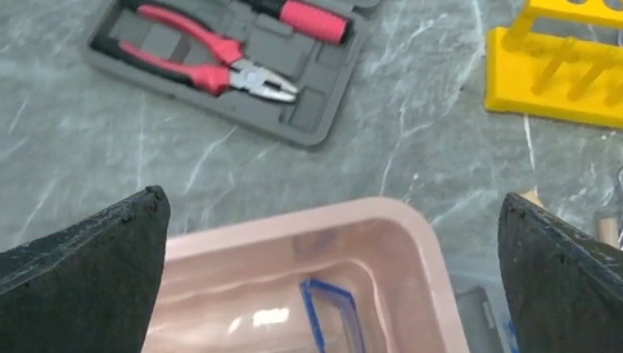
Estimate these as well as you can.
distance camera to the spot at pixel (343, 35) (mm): 452
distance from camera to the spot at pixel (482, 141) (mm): 450
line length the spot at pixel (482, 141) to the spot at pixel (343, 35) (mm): 145
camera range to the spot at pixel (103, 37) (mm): 428
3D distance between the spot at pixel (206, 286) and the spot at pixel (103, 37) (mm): 211
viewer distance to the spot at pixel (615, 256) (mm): 96
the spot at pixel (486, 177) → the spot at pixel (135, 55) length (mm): 290
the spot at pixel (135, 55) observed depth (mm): 424
